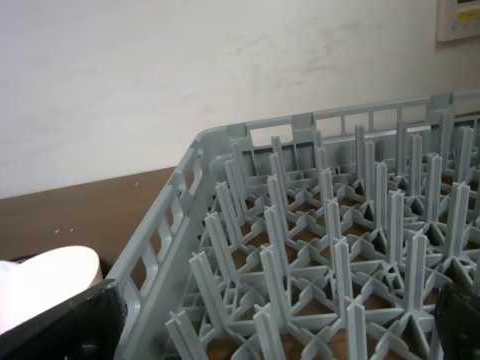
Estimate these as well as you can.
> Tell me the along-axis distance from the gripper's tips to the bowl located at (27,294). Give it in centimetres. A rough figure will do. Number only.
19
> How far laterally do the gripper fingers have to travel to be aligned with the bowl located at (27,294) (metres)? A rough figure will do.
left 0.27
